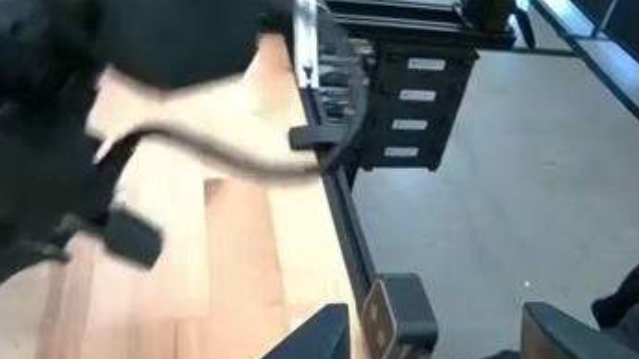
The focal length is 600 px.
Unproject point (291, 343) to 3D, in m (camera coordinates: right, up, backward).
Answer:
(-0.004, -0.024, -0.086)

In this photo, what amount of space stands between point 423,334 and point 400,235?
1393 mm

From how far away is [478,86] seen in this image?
8.187 feet

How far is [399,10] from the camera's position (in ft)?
2.419

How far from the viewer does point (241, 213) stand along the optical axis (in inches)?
17.62

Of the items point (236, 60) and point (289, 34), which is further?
point (289, 34)

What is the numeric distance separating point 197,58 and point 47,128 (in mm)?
69

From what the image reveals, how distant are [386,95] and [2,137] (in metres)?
0.554

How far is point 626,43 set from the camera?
2.948 metres

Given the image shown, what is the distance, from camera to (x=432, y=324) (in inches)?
12.54

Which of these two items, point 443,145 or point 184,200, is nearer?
point 184,200

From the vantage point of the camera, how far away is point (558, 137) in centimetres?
226.4

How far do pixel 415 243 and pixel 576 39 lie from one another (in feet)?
6.644

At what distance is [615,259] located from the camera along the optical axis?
173.4cm

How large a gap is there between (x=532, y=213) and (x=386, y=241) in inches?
21.08

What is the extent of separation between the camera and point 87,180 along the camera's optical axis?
262mm

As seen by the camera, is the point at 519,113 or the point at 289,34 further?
the point at 519,113

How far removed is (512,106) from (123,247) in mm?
2311

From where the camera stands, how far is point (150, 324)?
0.361 metres

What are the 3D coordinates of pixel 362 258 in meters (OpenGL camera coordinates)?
(0.031, -0.057, -0.426)

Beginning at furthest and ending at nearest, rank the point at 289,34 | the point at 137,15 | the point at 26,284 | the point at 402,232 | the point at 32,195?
the point at 402,232
the point at 289,34
the point at 26,284
the point at 32,195
the point at 137,15

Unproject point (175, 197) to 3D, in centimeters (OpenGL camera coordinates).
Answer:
(-10.4, -1.4, -45.3)

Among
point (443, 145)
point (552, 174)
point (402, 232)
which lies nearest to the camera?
point (443, 145)
